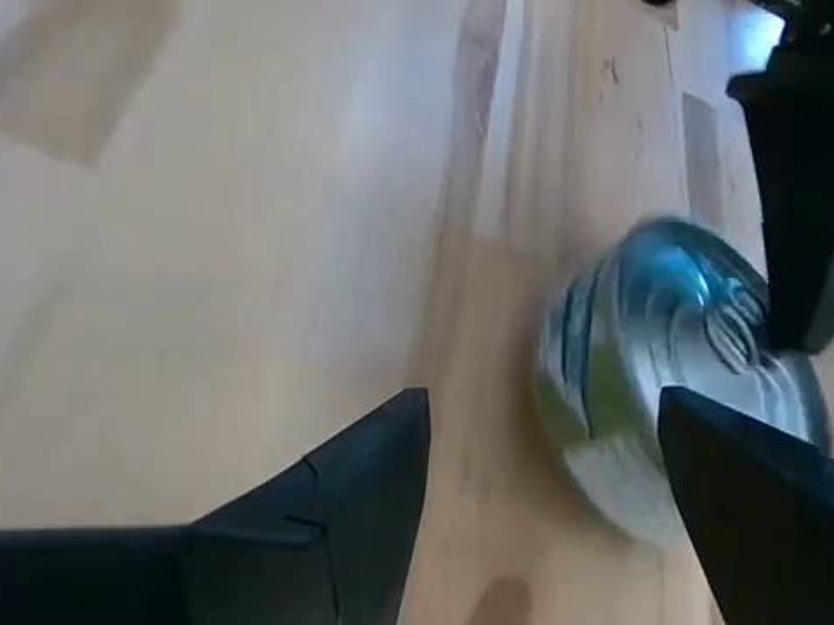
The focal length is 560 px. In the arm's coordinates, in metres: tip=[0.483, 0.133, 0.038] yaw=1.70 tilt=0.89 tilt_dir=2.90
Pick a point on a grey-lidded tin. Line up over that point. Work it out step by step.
Grey-lidded tin: pixel (652, 327)
Going straight down, the gripper lands at: (470, 451)
Offset right in the image ~ 0.036 m
Offset up in the image ~ 0.028 m
Image right, in the arm's axes = (cos(yaw), sin(yaw)) = (cos(1.70), sin(1.70)) = (-0.129, 0.992)
Image up, in the arm's axes = (-sin(yaw), cos(yaw)) = (-0.992, -0.129)
Move = offset right * image right + offset up * image up = 0.036 * (-0.129, 0.992) + 0.028 * (-0.992, -0.129) = (-0.032, 0.032) m
Target = tip + move = (0.483, 0.133) + (-0.032, 0.032) = (0.451, 0.165) m
Distance to move = sqrt((-0.032)**2 + 0.032**2) = 0.045 m
Lined up before the move (within 0.02 m)? 0.045 >= 0.02, so no
